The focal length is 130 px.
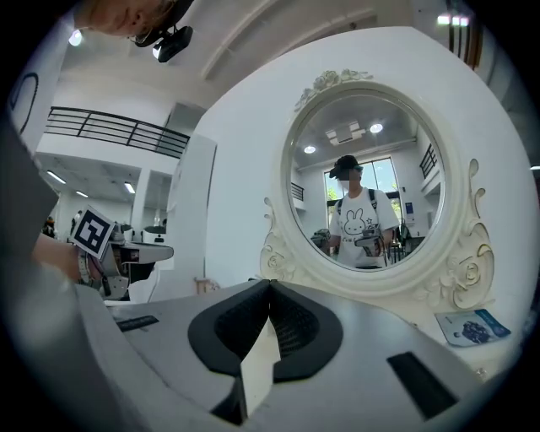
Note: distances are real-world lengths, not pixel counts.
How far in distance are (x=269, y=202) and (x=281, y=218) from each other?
8.5cm

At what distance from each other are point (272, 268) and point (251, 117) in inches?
34.13

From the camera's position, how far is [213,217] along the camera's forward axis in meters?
0.881

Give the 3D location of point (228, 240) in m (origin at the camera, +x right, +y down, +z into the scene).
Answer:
(-0.231, 0.134, 0.692)

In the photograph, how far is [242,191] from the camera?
0.634 metres

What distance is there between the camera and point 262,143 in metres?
0.559

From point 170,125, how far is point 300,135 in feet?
15.204

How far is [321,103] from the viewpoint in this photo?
0.354 meters

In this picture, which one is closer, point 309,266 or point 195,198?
point 309,266

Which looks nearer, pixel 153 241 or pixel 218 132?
pixel 218 132

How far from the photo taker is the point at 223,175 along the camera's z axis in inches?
33.43

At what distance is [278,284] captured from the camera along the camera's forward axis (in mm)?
97

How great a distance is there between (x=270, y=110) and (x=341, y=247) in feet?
2.308

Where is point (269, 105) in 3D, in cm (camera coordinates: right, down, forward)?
(0.3, -60.4, 56.3)

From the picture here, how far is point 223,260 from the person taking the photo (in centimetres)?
71.7

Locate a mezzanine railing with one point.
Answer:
(117,130)

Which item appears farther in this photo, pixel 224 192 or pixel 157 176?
pixel 157 176

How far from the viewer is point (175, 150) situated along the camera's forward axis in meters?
2.694
